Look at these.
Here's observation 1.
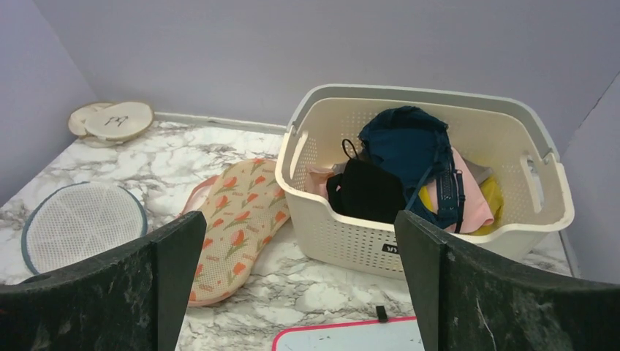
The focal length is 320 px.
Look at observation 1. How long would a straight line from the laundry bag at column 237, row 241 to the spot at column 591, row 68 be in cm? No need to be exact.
Around 69 centimeters
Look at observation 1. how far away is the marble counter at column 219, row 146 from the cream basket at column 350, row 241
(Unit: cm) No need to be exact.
Around 45 centimeters
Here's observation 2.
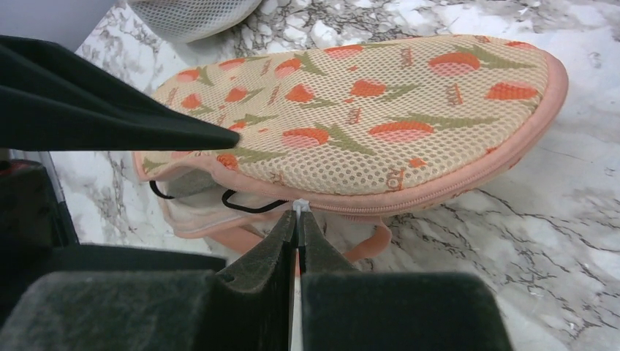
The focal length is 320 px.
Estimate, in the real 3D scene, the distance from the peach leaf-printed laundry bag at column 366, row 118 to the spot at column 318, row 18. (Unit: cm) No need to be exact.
Around 19 centimeters
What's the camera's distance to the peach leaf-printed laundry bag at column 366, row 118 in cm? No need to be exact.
Around 17 centimeters
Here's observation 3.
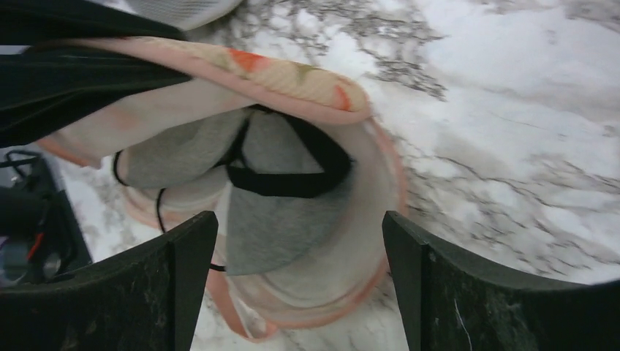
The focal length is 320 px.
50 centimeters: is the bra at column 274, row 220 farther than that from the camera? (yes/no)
No
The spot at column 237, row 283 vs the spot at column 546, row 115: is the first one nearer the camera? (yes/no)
No
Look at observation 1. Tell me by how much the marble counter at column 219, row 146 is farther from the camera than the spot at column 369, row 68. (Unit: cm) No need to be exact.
Around 11 centimeters
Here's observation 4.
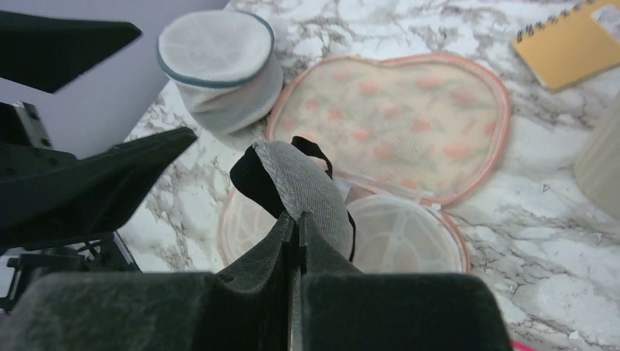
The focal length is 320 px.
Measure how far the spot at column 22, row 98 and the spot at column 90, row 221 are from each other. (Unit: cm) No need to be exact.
Around 54 centimeters
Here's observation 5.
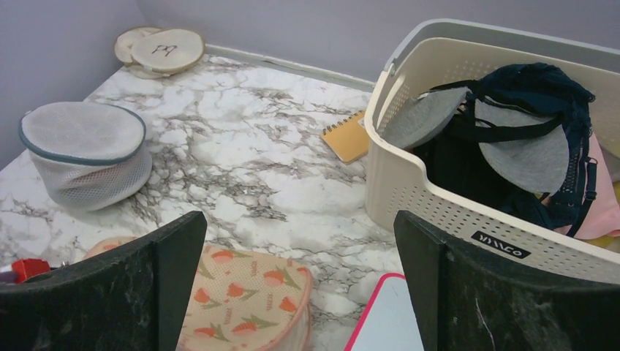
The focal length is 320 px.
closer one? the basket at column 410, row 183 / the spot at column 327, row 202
The basket at column 410, row 183
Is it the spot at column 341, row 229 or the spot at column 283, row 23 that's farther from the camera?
The spot at column 283, row 23
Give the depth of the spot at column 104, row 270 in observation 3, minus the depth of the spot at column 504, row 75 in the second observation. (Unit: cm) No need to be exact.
-8 centimeters
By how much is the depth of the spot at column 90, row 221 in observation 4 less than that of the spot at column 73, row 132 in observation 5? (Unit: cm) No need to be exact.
30 centimeters
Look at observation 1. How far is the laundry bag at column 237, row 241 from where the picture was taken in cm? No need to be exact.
Around 53 centimeters
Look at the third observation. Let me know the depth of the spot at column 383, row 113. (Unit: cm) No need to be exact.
Around 26 centimeters
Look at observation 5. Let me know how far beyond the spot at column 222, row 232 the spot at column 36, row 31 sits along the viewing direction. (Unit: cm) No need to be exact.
Around 12 centimeters
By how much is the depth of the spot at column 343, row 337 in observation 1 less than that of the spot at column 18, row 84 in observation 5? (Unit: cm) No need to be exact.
18 centimeters
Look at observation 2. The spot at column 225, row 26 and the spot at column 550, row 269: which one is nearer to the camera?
The spot at column 550, row 269
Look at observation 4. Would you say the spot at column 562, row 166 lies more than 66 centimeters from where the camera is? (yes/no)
No
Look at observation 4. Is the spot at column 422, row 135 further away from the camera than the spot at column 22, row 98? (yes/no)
No
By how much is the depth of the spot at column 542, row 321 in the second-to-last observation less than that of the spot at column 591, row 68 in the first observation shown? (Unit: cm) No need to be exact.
28 centimeters
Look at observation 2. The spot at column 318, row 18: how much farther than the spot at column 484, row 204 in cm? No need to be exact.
Around 10 centimeters
